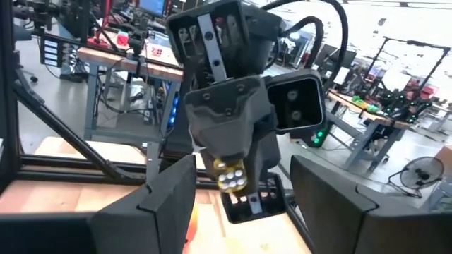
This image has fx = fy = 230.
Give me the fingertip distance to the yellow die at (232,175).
Approximately 0.008m
